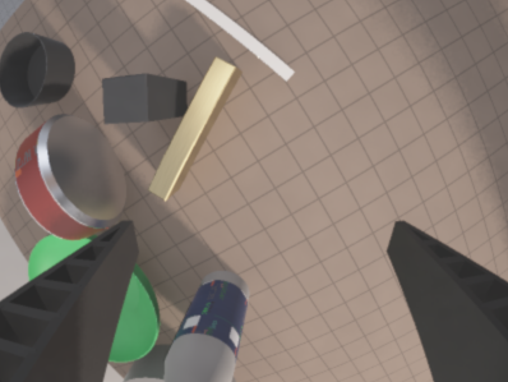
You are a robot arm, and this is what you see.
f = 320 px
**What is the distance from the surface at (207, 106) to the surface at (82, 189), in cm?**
about 9.3 centimetres

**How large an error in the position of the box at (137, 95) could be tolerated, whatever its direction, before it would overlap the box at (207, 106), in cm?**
about 0.5 centimetres

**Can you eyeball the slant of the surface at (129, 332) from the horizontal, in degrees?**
about 38 degrees

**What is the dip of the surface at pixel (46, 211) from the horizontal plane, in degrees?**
about 19 degrees

